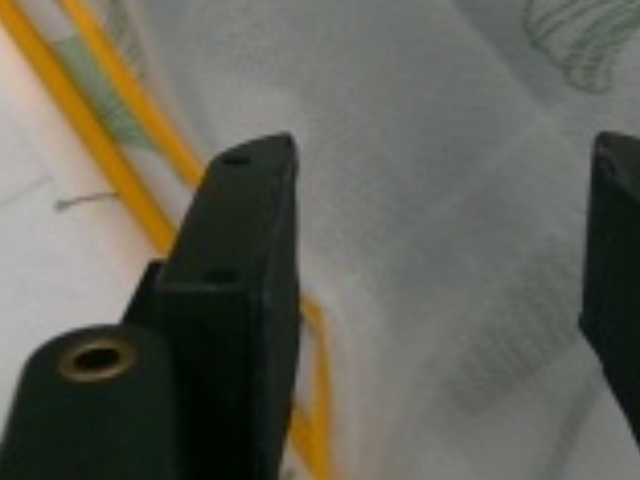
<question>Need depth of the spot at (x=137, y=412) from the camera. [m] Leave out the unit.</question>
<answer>0.066</answer>
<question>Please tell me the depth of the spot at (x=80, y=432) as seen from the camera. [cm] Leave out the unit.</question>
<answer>6.4</answer>
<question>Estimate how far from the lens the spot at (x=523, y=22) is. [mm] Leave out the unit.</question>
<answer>238</answer>
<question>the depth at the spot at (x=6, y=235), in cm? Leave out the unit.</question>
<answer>19.2</answer>
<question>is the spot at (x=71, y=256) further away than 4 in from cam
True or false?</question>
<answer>True</answer>
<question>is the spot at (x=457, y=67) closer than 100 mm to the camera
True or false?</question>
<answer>False</answer>
